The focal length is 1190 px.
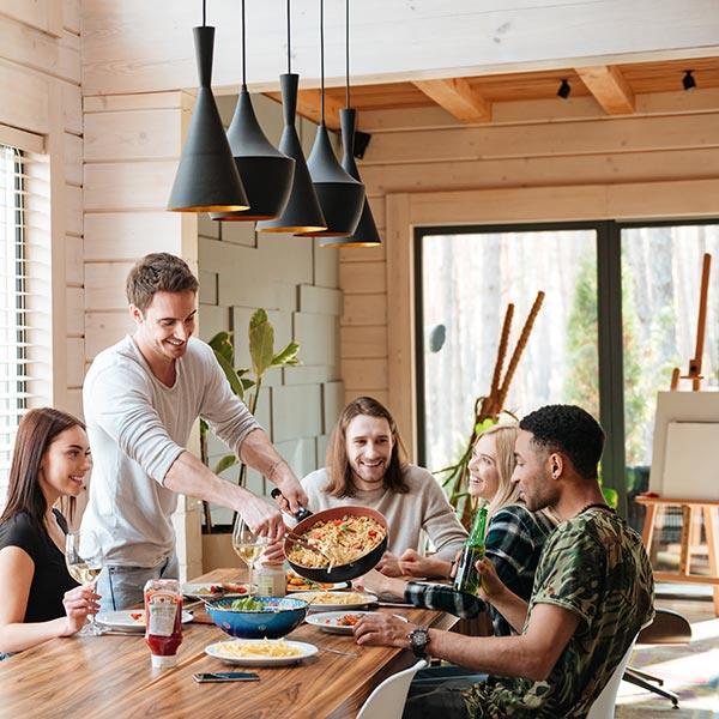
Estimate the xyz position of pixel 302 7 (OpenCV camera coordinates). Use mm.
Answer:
(-204, -1261, 4250)

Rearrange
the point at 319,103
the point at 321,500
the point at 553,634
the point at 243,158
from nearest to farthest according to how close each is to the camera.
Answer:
the point at 553,634 → the point at 243,158 → the point at 321,500 → the point at 319,103

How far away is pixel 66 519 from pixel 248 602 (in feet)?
2.62

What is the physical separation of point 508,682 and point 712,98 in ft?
17.0

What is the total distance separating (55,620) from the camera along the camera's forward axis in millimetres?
2723

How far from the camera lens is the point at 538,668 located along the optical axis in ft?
7.37

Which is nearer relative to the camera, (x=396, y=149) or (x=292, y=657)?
(x=292, y=657)

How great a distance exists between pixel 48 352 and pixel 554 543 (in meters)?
2.37

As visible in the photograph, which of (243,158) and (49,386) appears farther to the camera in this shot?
(49,386)

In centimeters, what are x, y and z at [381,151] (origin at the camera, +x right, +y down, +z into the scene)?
(14, -129, 738)

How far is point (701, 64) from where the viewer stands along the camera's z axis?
20.5ft

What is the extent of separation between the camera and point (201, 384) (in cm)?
350

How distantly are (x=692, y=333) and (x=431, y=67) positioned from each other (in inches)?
145

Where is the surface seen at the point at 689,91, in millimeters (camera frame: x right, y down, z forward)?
(1915, -1554, 6879)

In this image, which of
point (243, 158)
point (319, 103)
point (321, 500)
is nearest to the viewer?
point (243, 158)

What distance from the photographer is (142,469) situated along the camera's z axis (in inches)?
126

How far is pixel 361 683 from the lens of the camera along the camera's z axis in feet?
7.67

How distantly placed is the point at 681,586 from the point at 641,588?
5.06 metres

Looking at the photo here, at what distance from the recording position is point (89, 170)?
441 centimetres

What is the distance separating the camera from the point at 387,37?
164 inches

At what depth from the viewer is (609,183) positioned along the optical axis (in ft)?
23.2

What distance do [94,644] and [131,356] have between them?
34.2 inches

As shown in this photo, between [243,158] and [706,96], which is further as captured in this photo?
[706,96]
